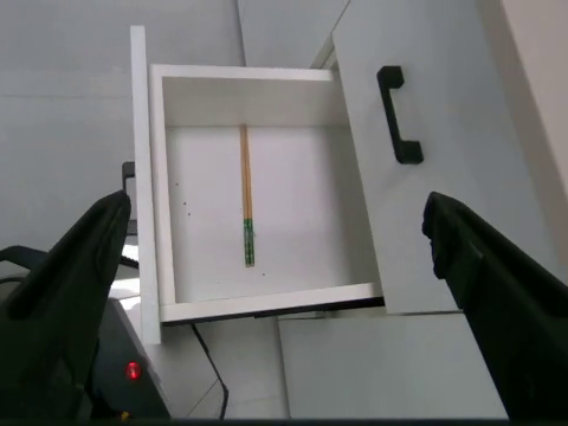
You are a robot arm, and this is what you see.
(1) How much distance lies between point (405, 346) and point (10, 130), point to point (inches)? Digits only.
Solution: 39.7
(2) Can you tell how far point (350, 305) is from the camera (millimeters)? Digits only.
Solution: 554
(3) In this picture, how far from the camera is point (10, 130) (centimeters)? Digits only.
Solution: 90.0
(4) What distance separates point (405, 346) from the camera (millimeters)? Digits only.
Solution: 412
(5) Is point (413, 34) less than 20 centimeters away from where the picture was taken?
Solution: no
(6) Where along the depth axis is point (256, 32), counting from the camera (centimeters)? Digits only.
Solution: 87.3
